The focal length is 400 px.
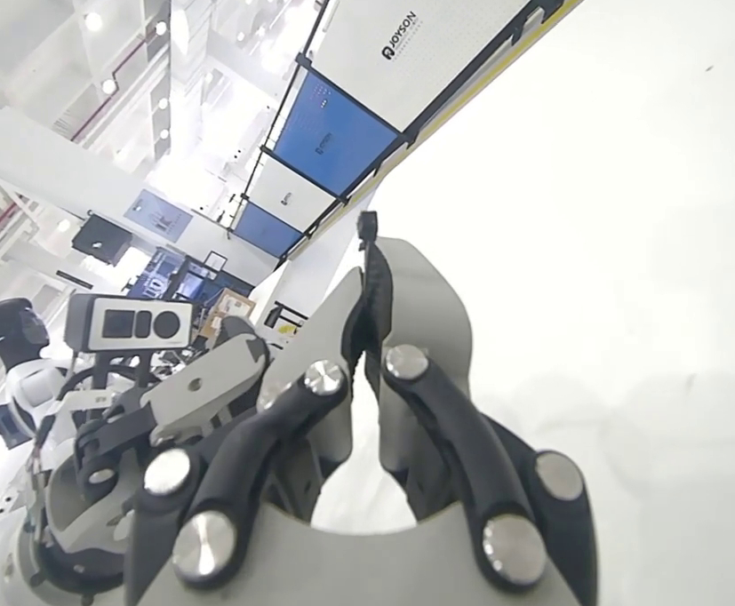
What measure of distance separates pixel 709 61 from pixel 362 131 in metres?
2.856

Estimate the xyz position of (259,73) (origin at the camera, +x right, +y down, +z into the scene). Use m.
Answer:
(-1.384, -2.997, 4.935)

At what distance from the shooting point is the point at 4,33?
3418mm

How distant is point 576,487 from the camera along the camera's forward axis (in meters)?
0.070

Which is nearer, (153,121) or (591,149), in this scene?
(591,149)

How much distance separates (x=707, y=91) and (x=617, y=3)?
0.193 metres

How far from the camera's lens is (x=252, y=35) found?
481.8 cm

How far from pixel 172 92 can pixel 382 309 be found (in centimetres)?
598.5

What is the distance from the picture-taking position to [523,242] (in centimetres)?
27.4

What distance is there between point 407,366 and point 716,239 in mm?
159

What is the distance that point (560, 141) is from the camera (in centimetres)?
28.9

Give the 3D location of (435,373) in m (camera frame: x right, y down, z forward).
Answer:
(0.015, 0.015, 0.088)

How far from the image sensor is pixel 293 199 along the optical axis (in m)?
3.471

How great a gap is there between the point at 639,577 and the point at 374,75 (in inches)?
106.41

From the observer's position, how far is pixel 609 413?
16.7 centimetres

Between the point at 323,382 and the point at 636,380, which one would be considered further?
the point at 636,380

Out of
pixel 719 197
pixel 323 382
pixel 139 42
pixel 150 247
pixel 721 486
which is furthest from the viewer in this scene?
pixel 139 42

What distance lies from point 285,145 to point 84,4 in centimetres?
278.2

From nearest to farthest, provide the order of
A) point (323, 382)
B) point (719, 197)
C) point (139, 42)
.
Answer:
1. point (323, 382)
2. point (719, 197)
3. point (139, 42)

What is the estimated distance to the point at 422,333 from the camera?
0.331 feet

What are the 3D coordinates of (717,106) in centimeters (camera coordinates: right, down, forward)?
(17.8, -10.0, 18.0)

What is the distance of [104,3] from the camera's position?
386.5 cm

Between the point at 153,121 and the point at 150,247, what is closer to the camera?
the point at 150,247
